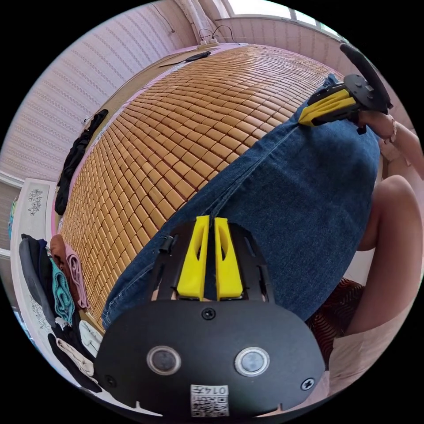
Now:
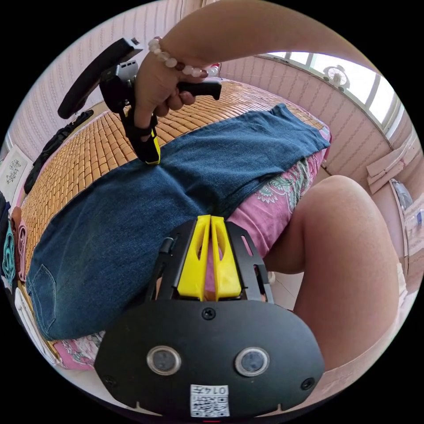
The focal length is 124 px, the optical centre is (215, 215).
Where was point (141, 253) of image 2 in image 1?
[298, 266]
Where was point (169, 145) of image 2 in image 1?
[273, 136]
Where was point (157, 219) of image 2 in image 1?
[305, 231]
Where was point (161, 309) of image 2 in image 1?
on the gripper
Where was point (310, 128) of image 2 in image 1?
out of view
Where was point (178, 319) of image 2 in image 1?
on the gripper
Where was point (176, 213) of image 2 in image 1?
[318, 221]
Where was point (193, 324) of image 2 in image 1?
on the gripper
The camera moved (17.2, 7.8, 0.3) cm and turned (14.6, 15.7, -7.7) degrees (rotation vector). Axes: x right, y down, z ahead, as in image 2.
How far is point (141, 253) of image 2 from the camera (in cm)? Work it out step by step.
Match in image 1: (298, 266)
Lens distortion: too large to triangulate
Depth by eye: about 15.1 cm
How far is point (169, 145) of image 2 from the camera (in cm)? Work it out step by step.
Match in image 1: (273, 136)
Lens distortion: too large to triangulate
Depth by eye: about 25.0 cm
